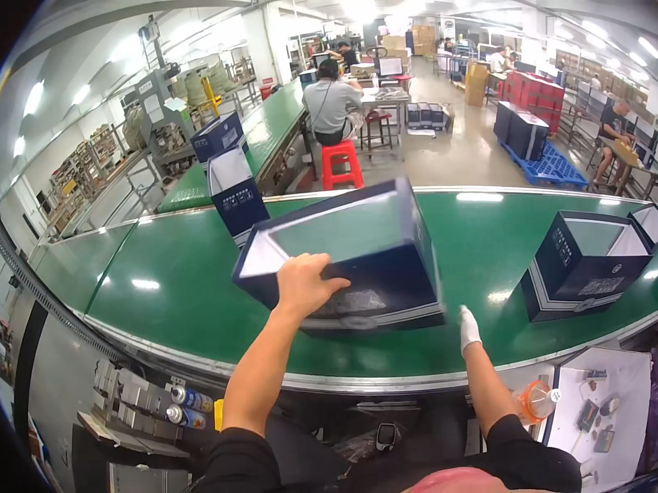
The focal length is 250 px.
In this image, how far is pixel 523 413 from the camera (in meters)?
0.314

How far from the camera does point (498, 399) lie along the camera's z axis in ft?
1.093

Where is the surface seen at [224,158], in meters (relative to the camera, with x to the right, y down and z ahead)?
(-0.459, -0.375, 0.977)

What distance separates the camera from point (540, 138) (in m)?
1.779

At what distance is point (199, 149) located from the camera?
4.279ft

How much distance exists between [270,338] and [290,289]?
80mm

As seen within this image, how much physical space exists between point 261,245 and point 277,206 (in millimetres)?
688

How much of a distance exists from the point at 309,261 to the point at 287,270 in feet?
0.123

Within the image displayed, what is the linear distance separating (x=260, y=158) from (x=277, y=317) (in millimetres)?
1414

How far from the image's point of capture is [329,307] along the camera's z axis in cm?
52.6

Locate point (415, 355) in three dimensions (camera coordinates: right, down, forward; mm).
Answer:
(272, 353, 726)

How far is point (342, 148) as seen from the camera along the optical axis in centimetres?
210.6

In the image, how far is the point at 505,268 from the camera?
0.715 metres

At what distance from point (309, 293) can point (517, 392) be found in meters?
0.507

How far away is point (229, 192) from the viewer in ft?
2.576

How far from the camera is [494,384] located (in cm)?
36.7

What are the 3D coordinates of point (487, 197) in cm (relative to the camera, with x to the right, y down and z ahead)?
(70.8, -22.4, 95.8)

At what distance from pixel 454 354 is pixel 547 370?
313 millimetres
